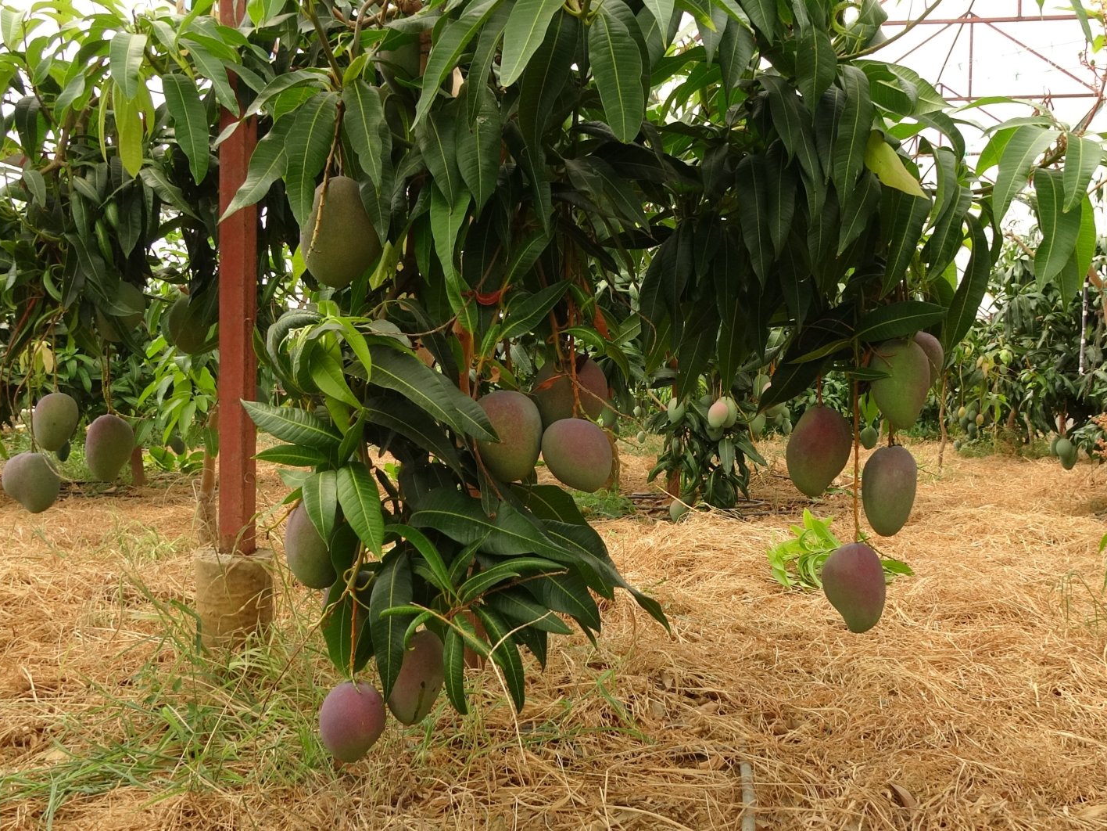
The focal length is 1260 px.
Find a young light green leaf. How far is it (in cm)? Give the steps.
Location: (389, 624)
Endpoints: (385, 696), (394, 555)
Size in pixels = sqrt((394 - 385)**2 + (696 - 555)**2) = 141 px
Real size ~ 14.2 cm
Depth = focal length * real size / size in pixels = 1260 * 14.2 / 141 = 126.9 cm
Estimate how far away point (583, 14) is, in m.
1.187
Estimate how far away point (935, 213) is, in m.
1.322
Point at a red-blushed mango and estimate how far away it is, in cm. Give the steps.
Location: (338, 234)
Endpoints: (338, 288), (339, 177)
Size in pixels = sqrt((339 - 338)**2 + (288 - 177)**2) = 111 px
Real size ~ 11.8 cm
Depth = focal length * real size / size in pixels = 1260 * 11.8 / 111 = 133.9 cm
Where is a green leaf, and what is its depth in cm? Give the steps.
Location: (368, 135)
Endpoints: (356, 79), (385, 237)
Size in pixels = sqrt((385 - 356)**2 + (237 - 79)**2) = 161 px
Real size ~ 16.3 cm
Depth = focal length * real size / size in pixels = 1260 * 16.3 / 161 = 127.6 cm
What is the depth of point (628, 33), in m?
1.151
